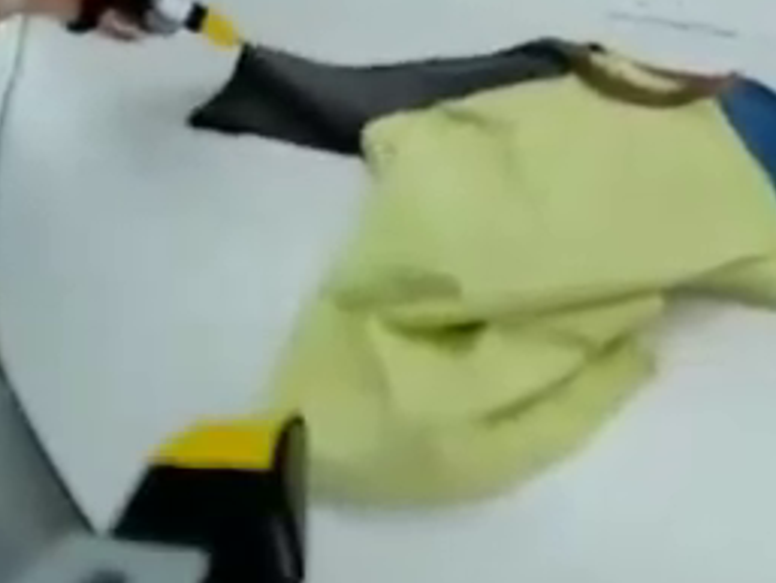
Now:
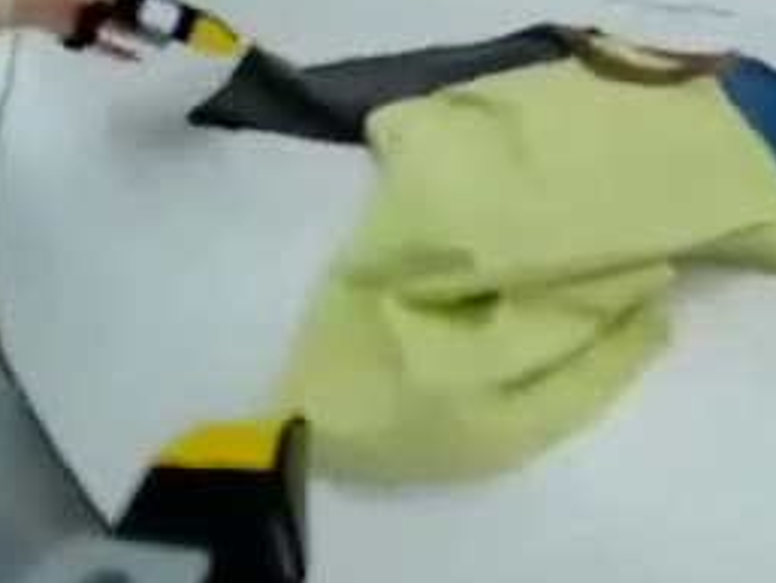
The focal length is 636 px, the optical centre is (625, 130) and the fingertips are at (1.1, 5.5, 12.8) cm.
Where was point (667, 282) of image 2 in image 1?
[656, 314]
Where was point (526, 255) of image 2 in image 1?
[515, 283]
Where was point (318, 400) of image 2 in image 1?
[312, 408]
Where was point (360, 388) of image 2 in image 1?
[345, 410]
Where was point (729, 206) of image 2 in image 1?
[724, 236]
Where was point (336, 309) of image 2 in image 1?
[323, 328]
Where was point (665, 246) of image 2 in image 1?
[657, 276]
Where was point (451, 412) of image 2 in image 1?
[435, 441]
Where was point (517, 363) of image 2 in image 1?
[505, 392]
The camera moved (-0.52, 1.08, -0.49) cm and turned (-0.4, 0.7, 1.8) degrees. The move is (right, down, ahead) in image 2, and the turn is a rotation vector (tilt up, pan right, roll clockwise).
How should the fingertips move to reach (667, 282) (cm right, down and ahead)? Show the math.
Same point in image 1: (656, 314)
Lens distortion: too large to triangulate
Depth ≈ 29.6 cm
Right of the camera = (x - centre x) * depth / focal length = (667 - 625) * 29.6 / 636 = 2.0 cm
Down from the camera = (y - centre y) * depth / focal length = (282 - 130) * 29.6 / 636 = 7.1 cm
Offset = (right, down, depth) - fingertips = (2.0, 7.1, 29.6) - (1.1, 5.5, 12.8) = (0.9, 1.6, 16.8) cm
If I closed now, would that point be between the fingertips? no
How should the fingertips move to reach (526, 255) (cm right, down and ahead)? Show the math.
Same point in image 1: (515, 283)
Lens distortion: too large to triangulate
Depth ≈ 28.0 cm
Right of the camera = (x - centre x) * depth / focal length = (526 - 625) * 28.0 / 636 = -4.4 cm
Down from the camera = (y - centre y) * depth / focal length = (255 - 130) * 28.0 / 636 = 5.5 cm
Offset = (right, down, depth) - fingertips = (-4.4, 5.5, 28.0) - (1.1, 5.5, 12.8) = (-5.5, 0.0, 15.2) cm
If I closed now, would that point be between the fingertips? no
